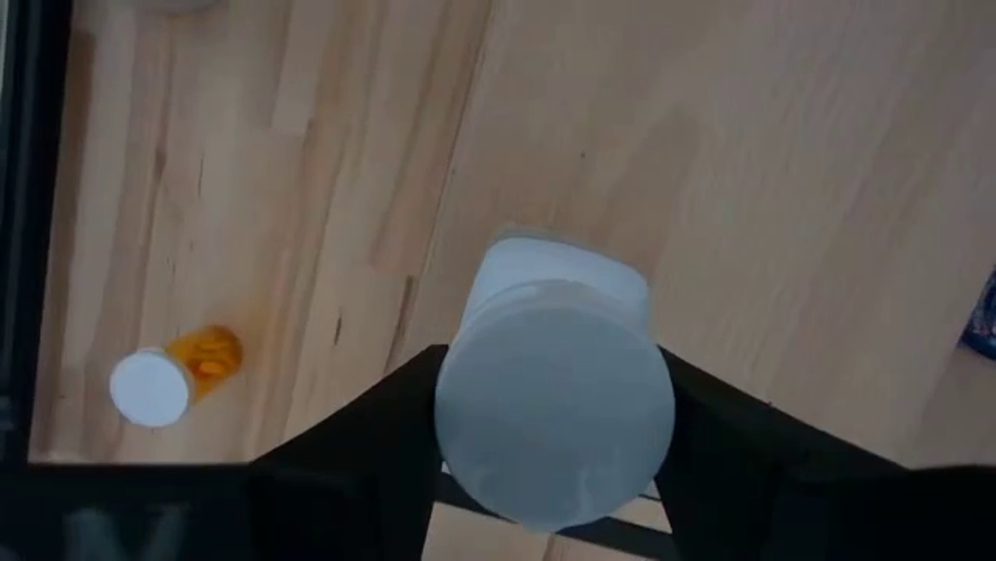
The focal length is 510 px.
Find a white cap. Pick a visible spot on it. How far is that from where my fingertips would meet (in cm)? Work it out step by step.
Where the fingertips would meet: at (548, 373), depth ≈ 11.0 cm
White cap: at (150, 390), depth ≈ 28.0 cm
Ahead = object depth − fingertip depth = 28.0 − 11.0 = 17.0 cm
Right of the fingertips ≈ -20.7 cm
Down from the fingertips ≈ 4.0 cm
Distance = √(ahead² + right² + down²) = √(17.0² + (-20.7)² + 4.0²) = 27.1 cm
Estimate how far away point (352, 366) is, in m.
0.35
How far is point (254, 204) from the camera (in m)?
0.33
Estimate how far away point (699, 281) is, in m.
0.18
